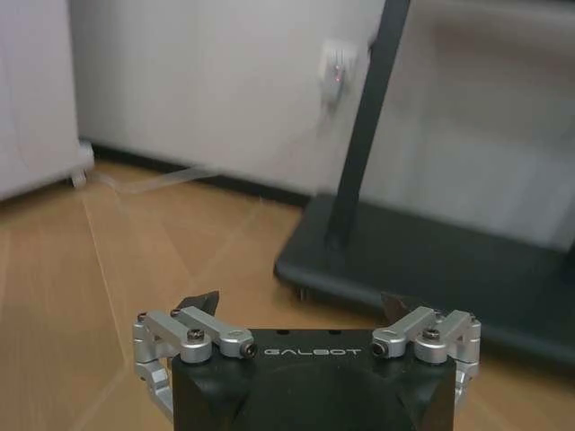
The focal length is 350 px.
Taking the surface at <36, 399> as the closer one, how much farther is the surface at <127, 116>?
roughly 58.8cm

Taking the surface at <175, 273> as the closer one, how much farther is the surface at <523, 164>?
roughly 25.4cm

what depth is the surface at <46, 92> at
roughly 71.3cm

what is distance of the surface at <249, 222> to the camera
roughly 79.2cm

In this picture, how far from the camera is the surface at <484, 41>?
roughly 75.3cm

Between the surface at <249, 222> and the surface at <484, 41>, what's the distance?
roughly 64.6cm

